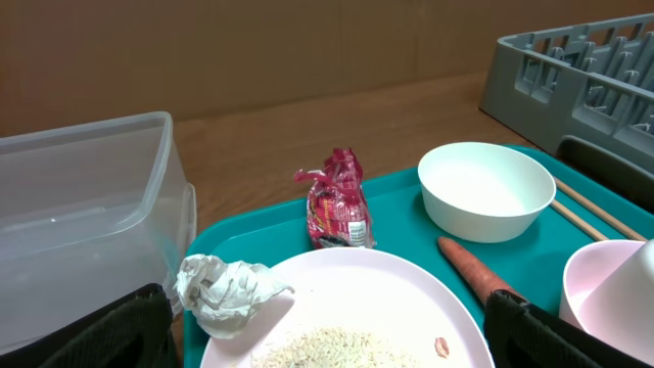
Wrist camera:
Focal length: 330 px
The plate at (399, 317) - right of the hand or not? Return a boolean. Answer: True
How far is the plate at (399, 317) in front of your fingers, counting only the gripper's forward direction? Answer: 4.2 in.
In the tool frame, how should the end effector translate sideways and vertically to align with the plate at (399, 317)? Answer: 2.1 in right, then 4.9 in down.
